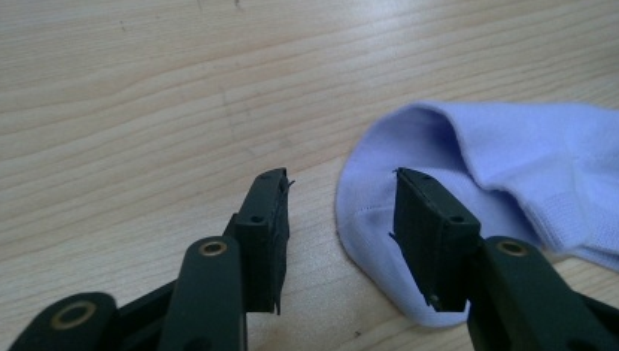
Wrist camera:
Prompt: Quick one: depth of point (67,56)?
Response: roughly 16.2 cm

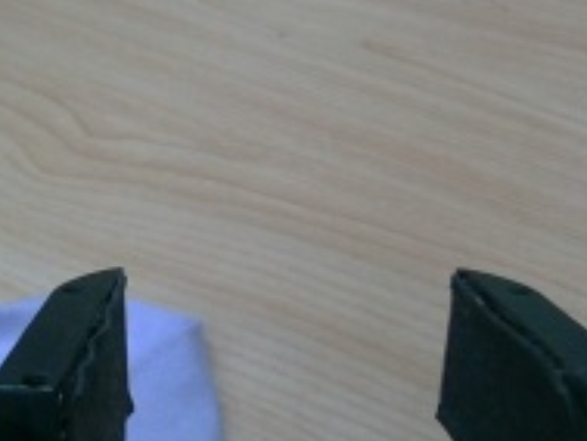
Prompt: Quick one: depth of point (305,349)?
Response: roughly 19.8 cm

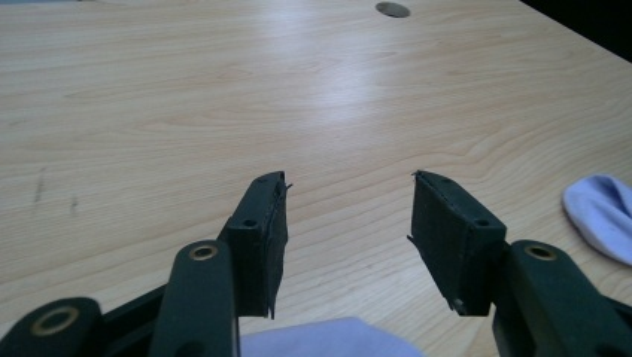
Prompt: Quick one: depth of point (105,146)?
Response: roughly 23.4 cm

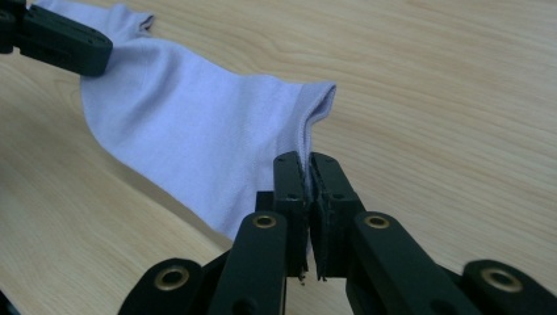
Prompt: Quick one: depth of point (434,54)?
Response: roughly 22.2 cm

